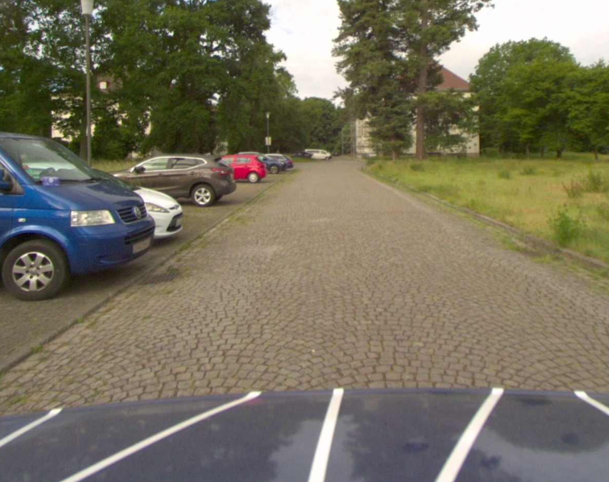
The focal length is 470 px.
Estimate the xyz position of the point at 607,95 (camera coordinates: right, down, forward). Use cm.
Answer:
(2619, -1228, 3704)

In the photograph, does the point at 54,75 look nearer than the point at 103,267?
No

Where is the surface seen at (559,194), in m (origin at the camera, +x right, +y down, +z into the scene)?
(8.37, -1.48, 14.73)

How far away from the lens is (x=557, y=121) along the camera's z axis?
4877 cm

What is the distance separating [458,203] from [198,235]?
23.5 ft

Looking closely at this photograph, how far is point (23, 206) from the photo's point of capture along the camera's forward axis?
5456 millimetres

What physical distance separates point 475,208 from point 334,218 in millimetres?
3703

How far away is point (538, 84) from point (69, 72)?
141ft

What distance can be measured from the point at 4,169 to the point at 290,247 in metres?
4.45

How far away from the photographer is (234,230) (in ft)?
36.1

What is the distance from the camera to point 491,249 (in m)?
8.01

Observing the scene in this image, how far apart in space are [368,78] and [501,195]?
33.0m

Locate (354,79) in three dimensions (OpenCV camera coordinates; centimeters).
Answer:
(520, -1612, 4501)

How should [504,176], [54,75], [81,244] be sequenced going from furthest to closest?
[54,75], [504,176], [81,244]

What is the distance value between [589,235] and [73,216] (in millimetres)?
7652

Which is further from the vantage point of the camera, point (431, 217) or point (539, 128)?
point (539, 128)

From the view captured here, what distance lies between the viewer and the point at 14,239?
5.45m

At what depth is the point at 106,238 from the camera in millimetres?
5751

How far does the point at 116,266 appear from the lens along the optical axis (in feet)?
19.2

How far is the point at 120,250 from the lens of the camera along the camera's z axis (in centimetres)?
592

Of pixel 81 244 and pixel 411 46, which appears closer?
pixel 81 244

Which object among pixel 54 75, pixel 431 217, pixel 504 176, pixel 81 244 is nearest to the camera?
pixel 81 244

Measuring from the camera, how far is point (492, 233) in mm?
9433
